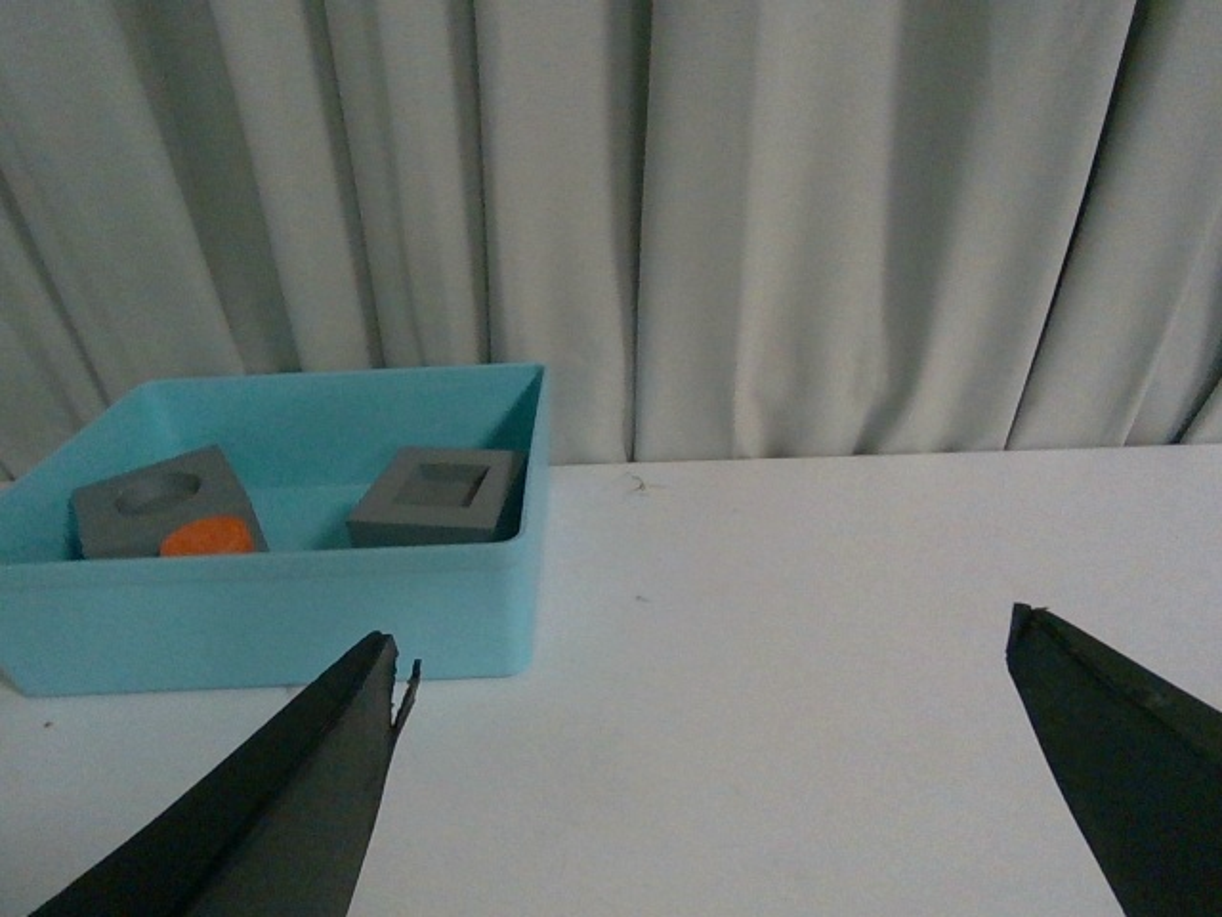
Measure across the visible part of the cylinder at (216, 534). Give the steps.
Actual size ≈ 4.9 cm
Opposite edges: (164, 537), (250, 533)
Apparent size = √((250 - 164)² + (537 - 533)²) = 86 px
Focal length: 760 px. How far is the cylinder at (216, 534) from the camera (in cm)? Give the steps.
Distance = focal length · actual size / apparent size = 760 · 4.9 / 86 = 43.3 cm
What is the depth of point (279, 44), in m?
0.466
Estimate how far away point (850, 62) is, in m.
0.482
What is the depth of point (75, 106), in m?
0.487
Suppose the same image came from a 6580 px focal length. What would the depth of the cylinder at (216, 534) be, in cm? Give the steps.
Distance = focal length · actual size / apparent size = 6580 · 4.9 / 86 = 374.9 cm
